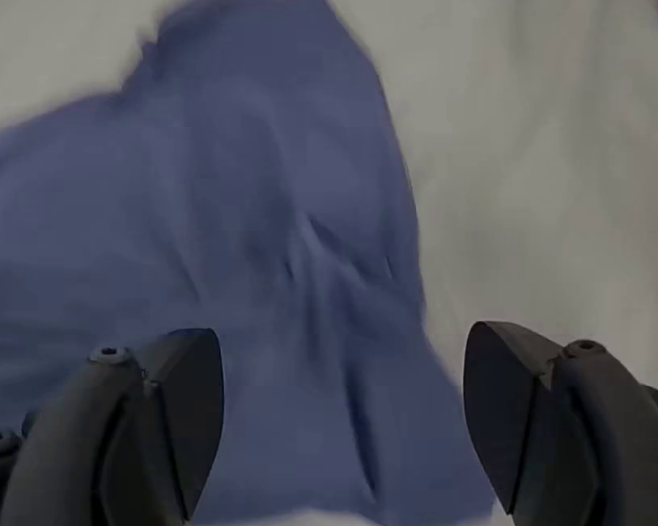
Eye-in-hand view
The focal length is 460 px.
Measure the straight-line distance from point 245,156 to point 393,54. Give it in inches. 5.4
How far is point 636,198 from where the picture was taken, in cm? 23.1
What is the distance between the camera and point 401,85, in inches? 12.0
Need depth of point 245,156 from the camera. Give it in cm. 30.4
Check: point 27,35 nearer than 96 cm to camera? Yes.
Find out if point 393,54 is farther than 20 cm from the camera Yes.
